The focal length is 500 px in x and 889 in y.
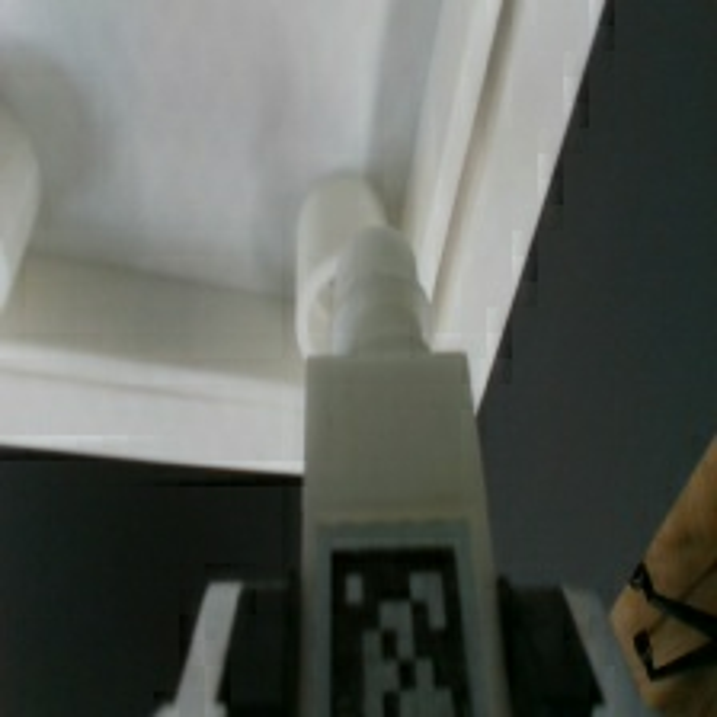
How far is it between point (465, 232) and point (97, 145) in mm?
117

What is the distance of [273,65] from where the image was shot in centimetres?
15.6

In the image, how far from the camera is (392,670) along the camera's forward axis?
2.84 inches

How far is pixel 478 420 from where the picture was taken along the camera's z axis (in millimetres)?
233

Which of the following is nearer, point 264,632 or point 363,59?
point 264,632

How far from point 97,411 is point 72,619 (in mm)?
133

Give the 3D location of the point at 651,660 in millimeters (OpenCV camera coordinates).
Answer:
(1060, 640, 1869)

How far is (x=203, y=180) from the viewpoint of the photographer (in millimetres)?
170

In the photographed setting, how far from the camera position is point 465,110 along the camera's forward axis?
0.137 metres

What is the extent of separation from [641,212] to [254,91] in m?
0.145

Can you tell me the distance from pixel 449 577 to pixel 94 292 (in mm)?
152

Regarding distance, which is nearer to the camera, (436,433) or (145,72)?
(436,433)

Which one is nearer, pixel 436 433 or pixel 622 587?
pixel 436 433

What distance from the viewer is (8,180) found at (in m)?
0.150

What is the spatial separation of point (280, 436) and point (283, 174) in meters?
0.053

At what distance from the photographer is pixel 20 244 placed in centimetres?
15.4

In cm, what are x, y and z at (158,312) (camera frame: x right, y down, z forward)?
(-7.4, -0.8, 18.2)

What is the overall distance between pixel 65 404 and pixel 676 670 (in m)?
2.152

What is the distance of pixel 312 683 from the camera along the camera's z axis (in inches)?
2.83

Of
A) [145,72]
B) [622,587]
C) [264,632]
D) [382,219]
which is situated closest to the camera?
[264,632]

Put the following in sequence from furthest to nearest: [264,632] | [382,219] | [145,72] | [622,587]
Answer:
[622,587], [382,219], [145,72], [264,632]

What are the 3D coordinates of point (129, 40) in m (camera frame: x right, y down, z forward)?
(-0.069, -0.052, 0.149)

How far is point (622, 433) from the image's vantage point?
247 mm
